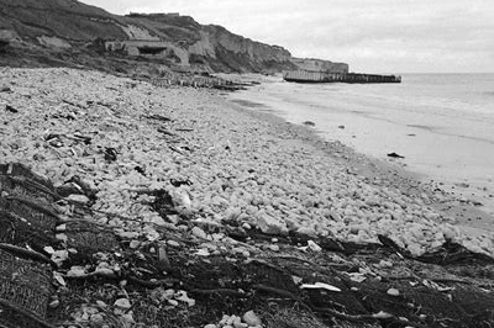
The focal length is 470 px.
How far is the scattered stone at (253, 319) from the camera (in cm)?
431.2
